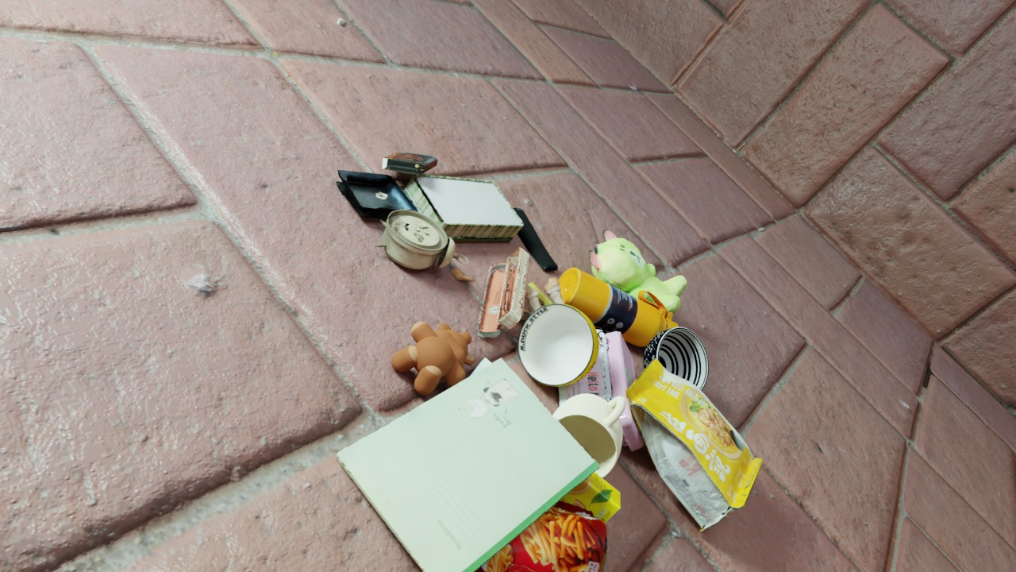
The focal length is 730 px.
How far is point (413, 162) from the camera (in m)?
1.188
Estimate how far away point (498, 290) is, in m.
1.081
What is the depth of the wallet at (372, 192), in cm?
111.6
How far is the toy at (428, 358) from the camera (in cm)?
93.3
